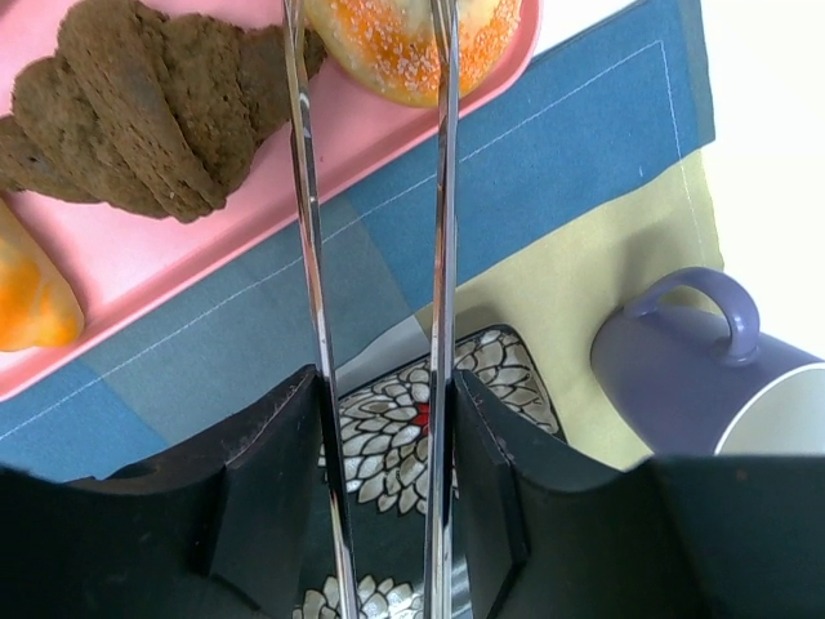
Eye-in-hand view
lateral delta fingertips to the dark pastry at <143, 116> Left: 7.6 cm
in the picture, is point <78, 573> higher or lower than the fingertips Lower
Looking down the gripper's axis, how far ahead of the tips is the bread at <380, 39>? 10.8 cm
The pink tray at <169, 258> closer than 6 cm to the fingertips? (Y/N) N
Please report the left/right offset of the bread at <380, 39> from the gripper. Left: 0.4 cm
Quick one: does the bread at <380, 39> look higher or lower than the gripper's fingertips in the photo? Higher
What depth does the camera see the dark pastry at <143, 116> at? 15.3 cm
